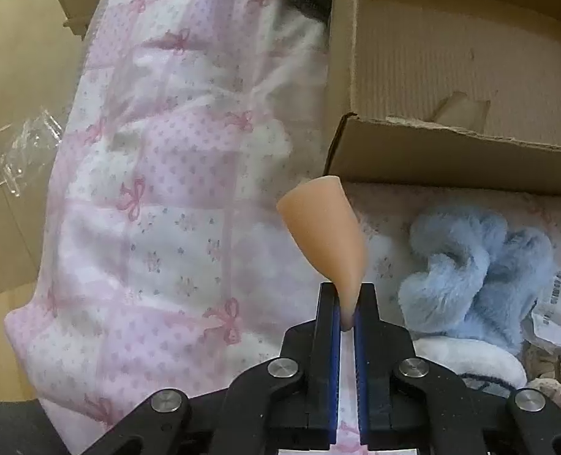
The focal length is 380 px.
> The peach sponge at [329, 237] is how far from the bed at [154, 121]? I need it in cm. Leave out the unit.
16
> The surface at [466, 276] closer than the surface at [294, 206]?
no
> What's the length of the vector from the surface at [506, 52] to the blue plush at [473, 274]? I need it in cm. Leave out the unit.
20
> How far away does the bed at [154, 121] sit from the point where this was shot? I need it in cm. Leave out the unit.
23
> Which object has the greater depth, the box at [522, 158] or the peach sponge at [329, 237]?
box
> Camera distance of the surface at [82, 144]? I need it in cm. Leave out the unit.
26
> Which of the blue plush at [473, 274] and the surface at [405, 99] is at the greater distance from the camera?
surface at [405, 99]
